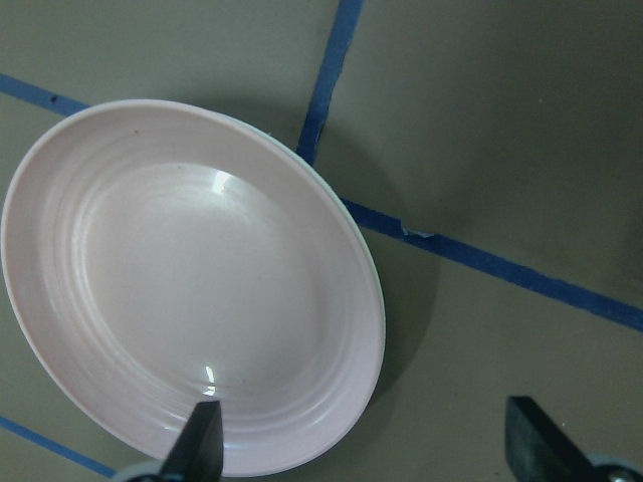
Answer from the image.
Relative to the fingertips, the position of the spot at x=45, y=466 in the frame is lower.
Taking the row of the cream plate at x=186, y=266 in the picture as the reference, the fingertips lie below it.
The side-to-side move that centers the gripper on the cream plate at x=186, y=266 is 88 mm to the left.
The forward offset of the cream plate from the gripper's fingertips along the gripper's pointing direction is 97 mm.
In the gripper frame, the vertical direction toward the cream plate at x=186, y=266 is up.
